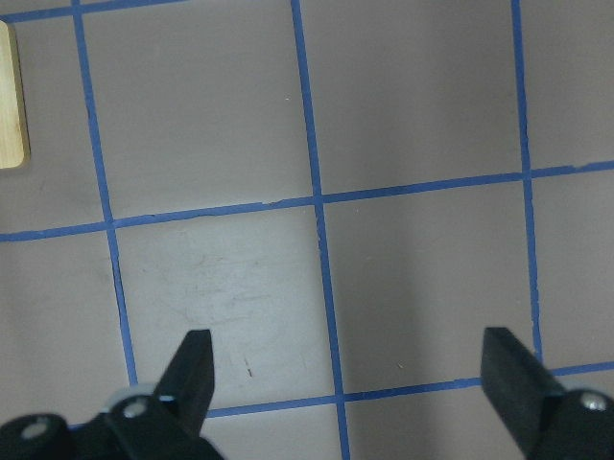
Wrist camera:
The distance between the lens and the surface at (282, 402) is 50.9 centimetres.
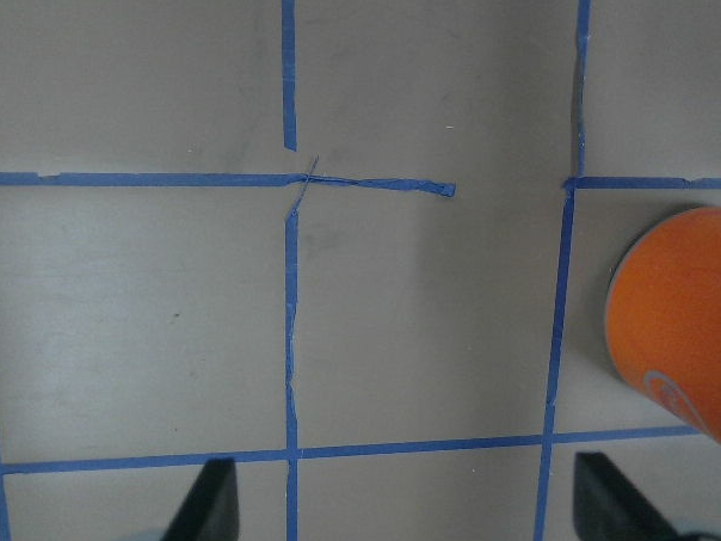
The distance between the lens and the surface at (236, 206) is 44.1 centimetres.
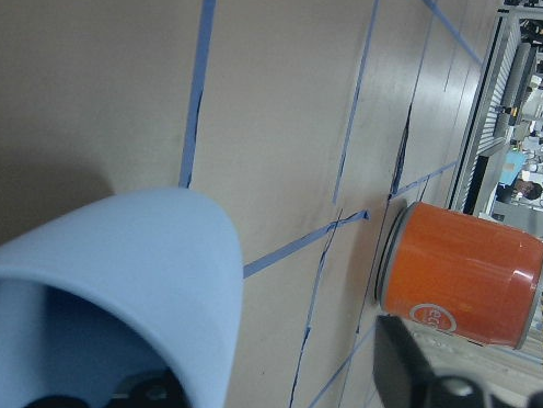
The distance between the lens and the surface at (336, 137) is 43.0 centimetres.
